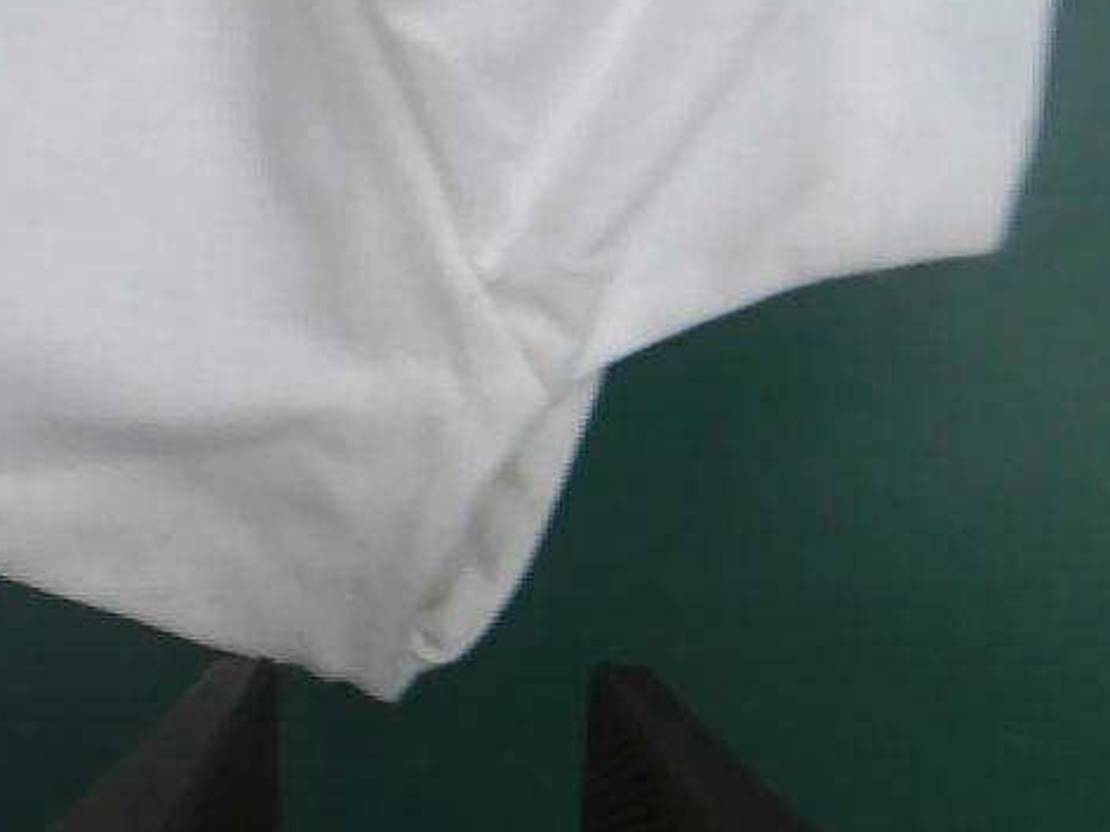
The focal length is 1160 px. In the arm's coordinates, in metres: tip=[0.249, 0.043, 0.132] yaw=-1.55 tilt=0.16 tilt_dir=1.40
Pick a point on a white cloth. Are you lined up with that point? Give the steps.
White cloth: pixel (182, 283)
Going straight down, the gripper lands at: (482, 553)
Offset right in the image ~ -0.044 m
Offset up in the image ~ 0.037 m
Image right, in the arm's axes = (cos(yaw), sin(yaw)) = (cos(-1.55), sin(-1.55)) = (0.021, -1.000)
Image up, in the arm's axes = (-sin(yaw), cos(yaw)) = (1.000, 0.021)
Move = offset right * image right + offset up * image up = -0.044 * (0.021, -1.000) + 0.037 * (1.000, 0.021) = (0.036, 0.045) m
Goal = tip + move = (0.249, 0.043) + (0.036, 0.045) = (0.285, 0.088) m
Distance to move = sqrt(0.036**2 + 0.045**2) = 0.058 m
Lined up (within 0.02 m)? 0.058 >= 0.02, so no
